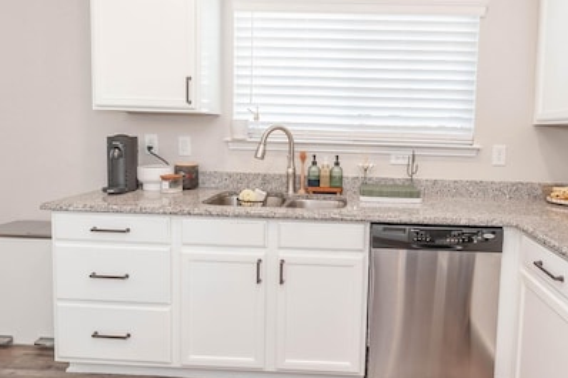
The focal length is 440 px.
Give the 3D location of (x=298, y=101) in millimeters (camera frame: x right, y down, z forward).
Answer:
(100, -540, 2702)

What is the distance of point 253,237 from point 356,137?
0.93 m

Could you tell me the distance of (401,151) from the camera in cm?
261

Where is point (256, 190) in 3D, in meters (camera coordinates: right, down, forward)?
(-0.15, 0.00, 2.67)

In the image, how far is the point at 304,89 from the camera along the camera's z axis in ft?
8.81

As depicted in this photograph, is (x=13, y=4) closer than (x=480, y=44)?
No

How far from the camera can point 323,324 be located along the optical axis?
2.17 m

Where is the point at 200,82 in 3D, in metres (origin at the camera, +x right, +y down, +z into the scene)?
(-0.45, -0.59, 2.48)

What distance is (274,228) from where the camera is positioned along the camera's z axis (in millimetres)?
2145

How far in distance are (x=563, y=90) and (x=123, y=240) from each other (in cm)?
231

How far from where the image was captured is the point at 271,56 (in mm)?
2690

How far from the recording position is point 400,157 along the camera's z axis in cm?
262

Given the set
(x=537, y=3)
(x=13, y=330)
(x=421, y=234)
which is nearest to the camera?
(x=421, y=234)

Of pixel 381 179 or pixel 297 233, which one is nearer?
pixel 297 233

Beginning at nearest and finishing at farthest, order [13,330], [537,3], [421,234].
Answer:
1. [421,234]
2. [537,3]
3. [13,330]

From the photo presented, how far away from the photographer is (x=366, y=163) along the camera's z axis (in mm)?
2642

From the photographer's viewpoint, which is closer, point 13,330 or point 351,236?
point 351,236

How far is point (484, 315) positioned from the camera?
2.03 m

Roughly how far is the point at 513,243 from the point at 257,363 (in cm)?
136

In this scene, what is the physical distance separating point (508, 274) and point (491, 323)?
0.81 ft

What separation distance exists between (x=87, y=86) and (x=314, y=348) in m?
2.11

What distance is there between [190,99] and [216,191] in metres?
0.57

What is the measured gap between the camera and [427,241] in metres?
2.01
